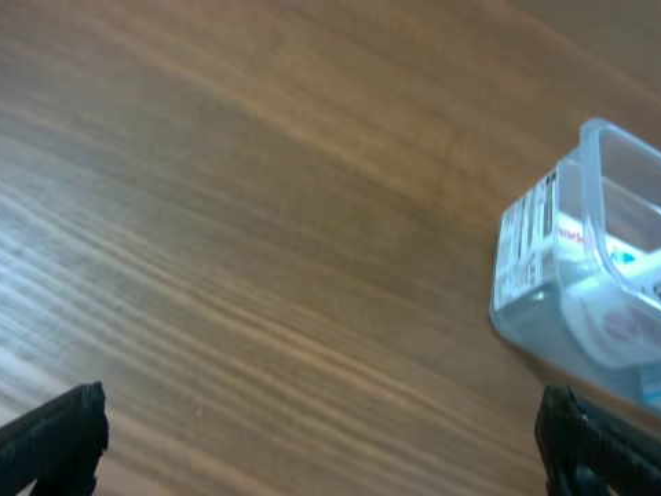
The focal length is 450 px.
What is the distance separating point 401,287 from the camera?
29.1 cm

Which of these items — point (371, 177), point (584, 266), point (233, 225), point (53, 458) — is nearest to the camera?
point (53, 458)

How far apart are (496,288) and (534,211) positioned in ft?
0.189

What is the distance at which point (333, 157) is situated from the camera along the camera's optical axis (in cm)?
32.3

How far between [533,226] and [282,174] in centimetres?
16.9

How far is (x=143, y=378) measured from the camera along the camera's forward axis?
212mm

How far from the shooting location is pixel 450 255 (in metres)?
0.320

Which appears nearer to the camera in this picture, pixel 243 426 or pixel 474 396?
pixel 243 426

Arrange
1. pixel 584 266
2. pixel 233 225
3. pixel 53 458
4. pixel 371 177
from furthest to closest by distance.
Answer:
pixel 371 177
pixel 233 225
pixel 584 266
pixel 53 458

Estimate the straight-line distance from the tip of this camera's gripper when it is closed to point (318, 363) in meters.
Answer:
0.155

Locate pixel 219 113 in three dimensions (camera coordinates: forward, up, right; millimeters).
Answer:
(305, 92, -76)

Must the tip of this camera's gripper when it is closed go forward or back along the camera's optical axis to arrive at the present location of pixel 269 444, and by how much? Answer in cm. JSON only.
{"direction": "forward", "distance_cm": 12.3}

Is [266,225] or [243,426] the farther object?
[266,225]

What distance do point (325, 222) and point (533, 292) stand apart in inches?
5.27

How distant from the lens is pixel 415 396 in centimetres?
25.9

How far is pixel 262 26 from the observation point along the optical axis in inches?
14.33

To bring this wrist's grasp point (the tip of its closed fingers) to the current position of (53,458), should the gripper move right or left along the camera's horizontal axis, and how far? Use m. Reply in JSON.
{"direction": "left", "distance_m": 0.046}

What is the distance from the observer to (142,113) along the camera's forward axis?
281 mm

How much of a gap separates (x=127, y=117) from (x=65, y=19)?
0.090m

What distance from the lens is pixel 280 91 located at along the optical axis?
33.6cm

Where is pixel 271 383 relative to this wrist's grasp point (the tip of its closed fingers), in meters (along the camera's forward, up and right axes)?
(0.138, -0.037, -0.029)

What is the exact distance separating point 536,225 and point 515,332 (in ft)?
0.233

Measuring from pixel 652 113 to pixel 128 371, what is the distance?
25.16 inches

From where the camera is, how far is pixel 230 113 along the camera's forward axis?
308 millimetres

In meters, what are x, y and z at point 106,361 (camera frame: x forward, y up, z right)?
(0.209, -0.054, -0.106)

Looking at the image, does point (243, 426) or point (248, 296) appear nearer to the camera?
point (243, 426)

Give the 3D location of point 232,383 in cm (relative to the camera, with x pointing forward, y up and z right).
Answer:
(22.6, -6.9, -5.0)
